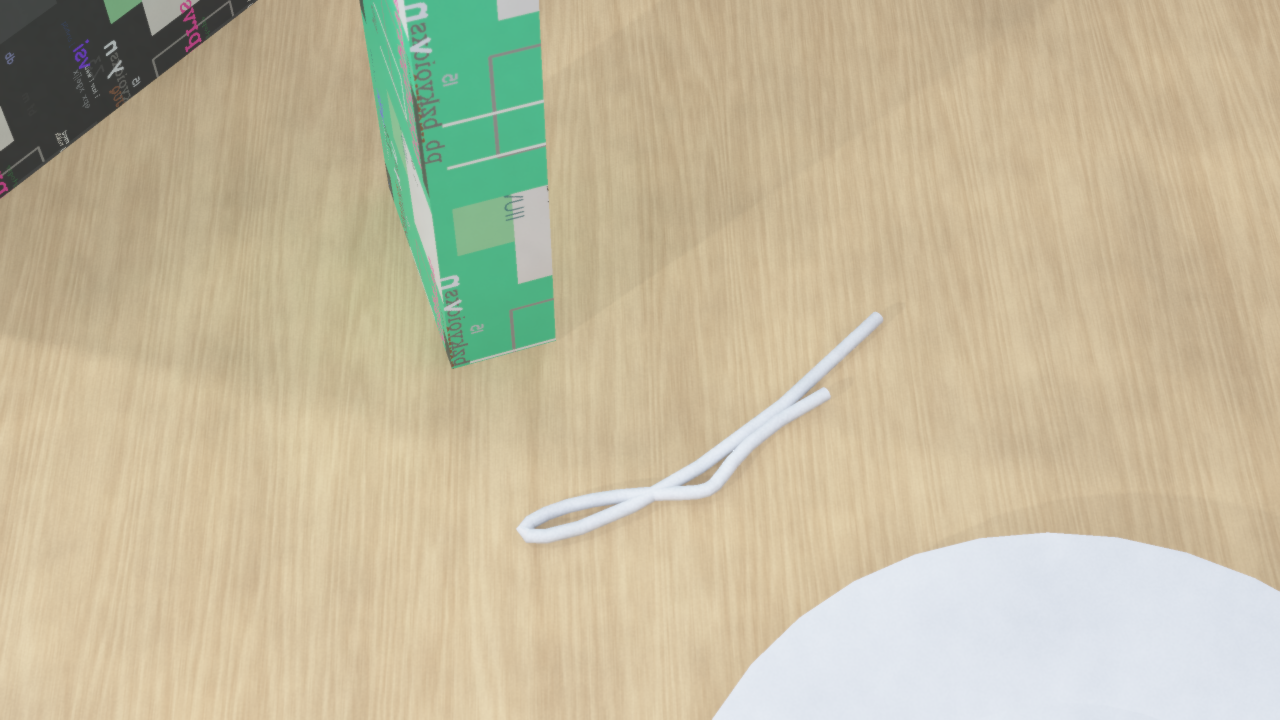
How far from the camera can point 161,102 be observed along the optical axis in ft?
2.323

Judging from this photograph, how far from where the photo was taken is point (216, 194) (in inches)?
26.89

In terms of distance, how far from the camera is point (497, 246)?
595 millimetres

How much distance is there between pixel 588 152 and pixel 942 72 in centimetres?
13.9

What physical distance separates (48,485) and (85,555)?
3.0 centimetres

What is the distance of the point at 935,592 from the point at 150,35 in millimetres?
350

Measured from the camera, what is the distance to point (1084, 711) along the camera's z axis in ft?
1.862

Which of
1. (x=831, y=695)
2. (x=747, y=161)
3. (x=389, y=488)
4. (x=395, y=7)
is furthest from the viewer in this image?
(x=747, y=161)

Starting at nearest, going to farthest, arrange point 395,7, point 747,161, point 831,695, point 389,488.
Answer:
1. point 395,7
2. point 831,695
3. point 389,488
4. point 747,161

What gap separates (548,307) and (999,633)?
0.180 m

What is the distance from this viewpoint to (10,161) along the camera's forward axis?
674 millimetres

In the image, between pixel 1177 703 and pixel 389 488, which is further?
pixel 389 488

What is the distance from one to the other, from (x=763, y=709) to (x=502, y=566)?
3.82 inches

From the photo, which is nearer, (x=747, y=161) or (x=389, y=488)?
(x=389, y=488)

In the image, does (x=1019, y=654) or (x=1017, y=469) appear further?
(x=1017, y=469)

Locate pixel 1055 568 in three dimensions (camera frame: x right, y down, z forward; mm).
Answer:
(128, 64, 584)

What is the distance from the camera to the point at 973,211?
68.1 cm

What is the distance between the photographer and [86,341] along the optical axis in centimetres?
64.6

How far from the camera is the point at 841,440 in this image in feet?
2.054

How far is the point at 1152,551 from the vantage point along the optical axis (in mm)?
587

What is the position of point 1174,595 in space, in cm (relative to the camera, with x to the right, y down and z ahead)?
(16.3, 7.2, 58.0)

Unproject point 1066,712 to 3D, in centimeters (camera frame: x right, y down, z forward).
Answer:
(12.7, 10.5, 56.7)

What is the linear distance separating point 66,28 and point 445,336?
17.5cm
